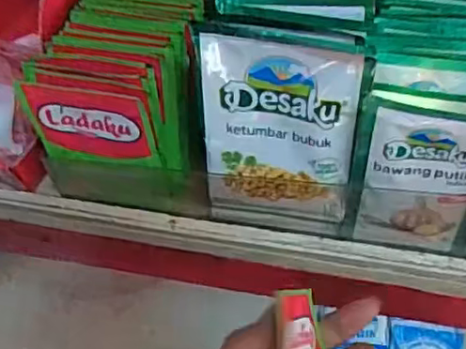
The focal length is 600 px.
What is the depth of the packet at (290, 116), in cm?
30.4
